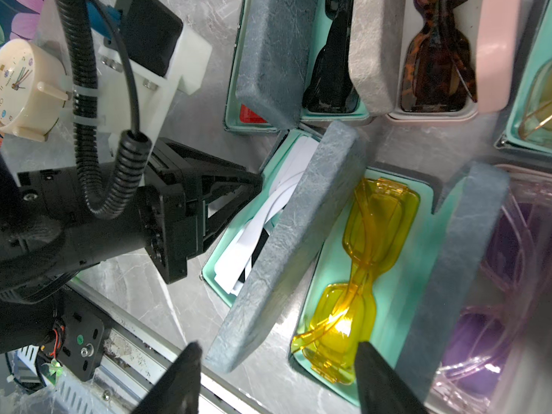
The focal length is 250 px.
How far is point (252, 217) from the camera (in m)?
0.225
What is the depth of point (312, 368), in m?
0.195
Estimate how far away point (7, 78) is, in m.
0.376
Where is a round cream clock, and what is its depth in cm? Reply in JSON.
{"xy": [23, 97], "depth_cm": 34.9}
